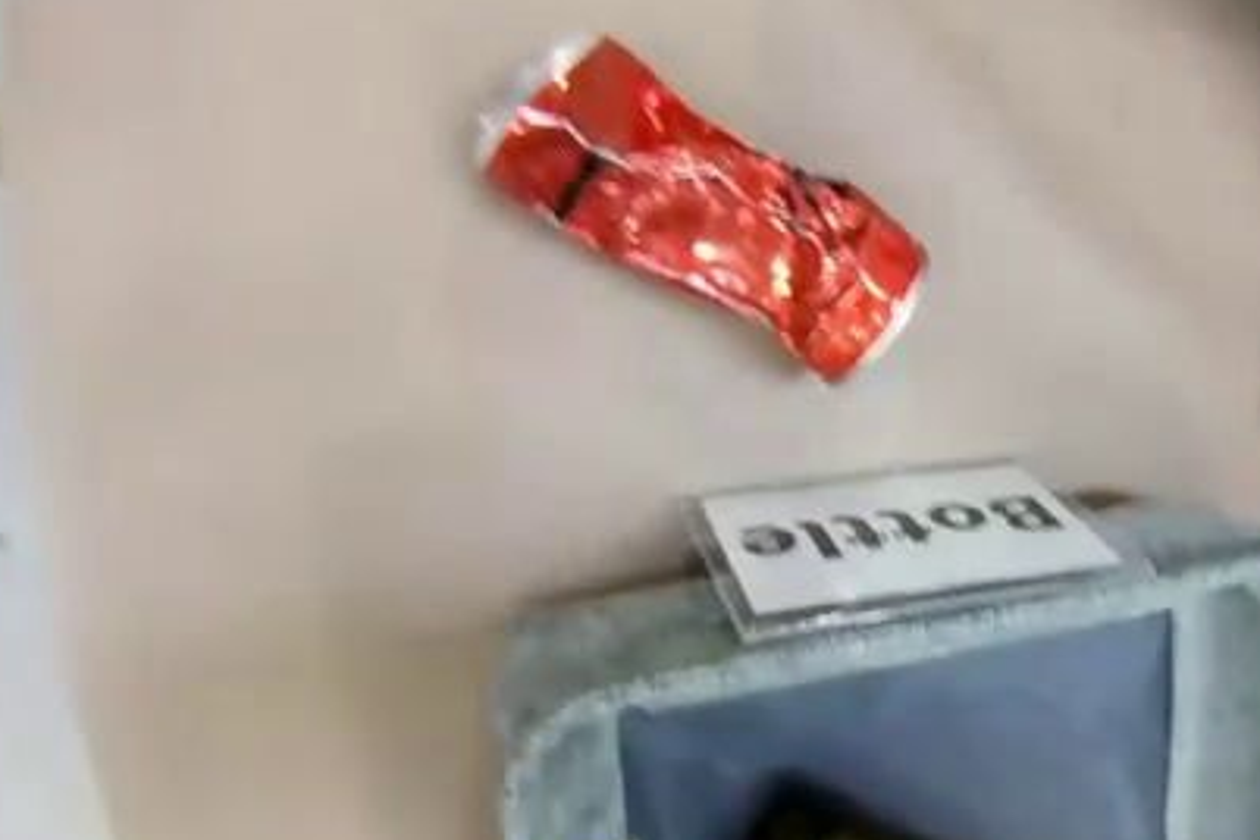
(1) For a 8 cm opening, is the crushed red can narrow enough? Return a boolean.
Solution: true
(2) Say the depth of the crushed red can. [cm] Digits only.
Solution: 29.4
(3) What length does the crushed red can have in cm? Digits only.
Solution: 12.5
